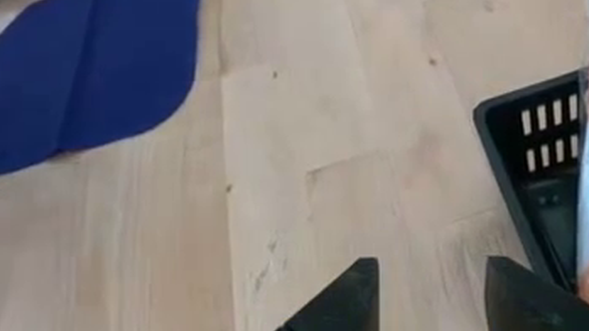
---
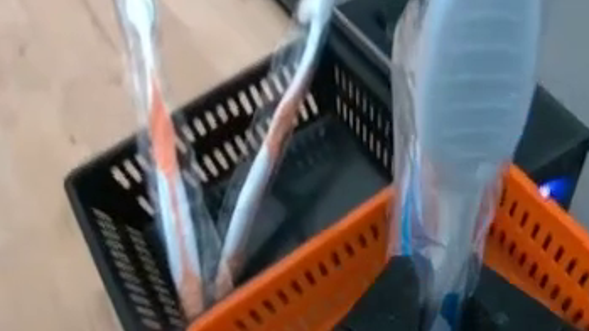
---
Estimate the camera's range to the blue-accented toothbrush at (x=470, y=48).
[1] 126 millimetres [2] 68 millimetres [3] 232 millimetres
2
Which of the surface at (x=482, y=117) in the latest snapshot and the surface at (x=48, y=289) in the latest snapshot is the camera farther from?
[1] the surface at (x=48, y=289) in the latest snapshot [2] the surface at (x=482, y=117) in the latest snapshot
1
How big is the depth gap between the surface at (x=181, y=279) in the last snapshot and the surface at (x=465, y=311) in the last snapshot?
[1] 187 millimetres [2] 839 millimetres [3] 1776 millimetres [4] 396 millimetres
1
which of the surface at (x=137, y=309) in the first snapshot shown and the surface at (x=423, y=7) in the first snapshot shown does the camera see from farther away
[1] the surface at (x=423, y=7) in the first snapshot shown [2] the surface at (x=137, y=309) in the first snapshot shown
1
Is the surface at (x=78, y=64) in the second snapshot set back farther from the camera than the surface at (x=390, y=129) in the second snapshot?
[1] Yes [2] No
1
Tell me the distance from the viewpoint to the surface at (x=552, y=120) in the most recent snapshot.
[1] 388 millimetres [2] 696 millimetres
2
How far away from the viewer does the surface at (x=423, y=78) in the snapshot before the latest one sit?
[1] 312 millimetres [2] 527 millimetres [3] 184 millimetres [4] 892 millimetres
1
